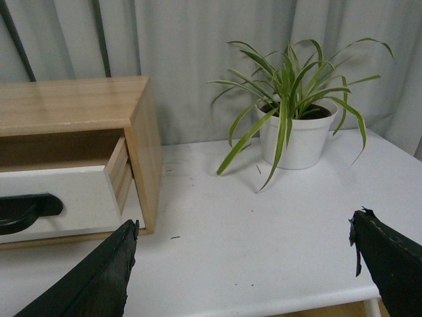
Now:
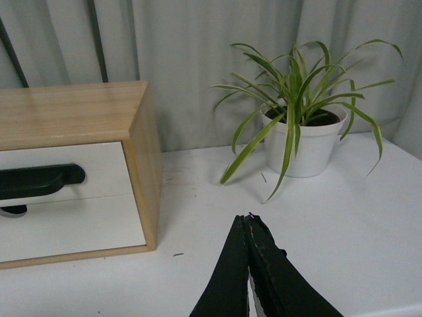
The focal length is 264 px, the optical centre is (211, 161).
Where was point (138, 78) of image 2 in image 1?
[139, 74]
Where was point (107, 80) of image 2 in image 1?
[110, 75]
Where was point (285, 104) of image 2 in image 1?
[280, 99]
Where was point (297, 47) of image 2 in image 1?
[291, 45]
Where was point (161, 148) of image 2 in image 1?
[161, 142]
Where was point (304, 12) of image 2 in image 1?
[297, 12]
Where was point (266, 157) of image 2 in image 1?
[261, 150]
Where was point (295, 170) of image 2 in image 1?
[288, 162]
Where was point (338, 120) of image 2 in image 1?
[329, 115]
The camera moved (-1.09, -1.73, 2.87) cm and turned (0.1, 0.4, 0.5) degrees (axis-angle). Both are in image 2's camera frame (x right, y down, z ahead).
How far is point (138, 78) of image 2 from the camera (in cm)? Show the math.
Same point in image 1: (139, 74)
Lens distortion: small
With the camera's turn undone = (139, 74) rotated by (-0.1, -0.4, -0.5) degrees = (136, 75)
Parallax in y = 75 - 78 = -3 px, too small to triangulate
Estimated depth ≈ 58.8 cm
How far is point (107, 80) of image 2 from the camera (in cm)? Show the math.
Same point in image 1: (110, 75)
Lens distortion: small
With the camera's turn undone = (110, 75) rotated by (-0.1, -0.4, -0.5) degrees = (107, 76)
Parallax in y = 76 - 80 = -4 px, too small to triangulate
Estimated depth ≈ 58.4 cm
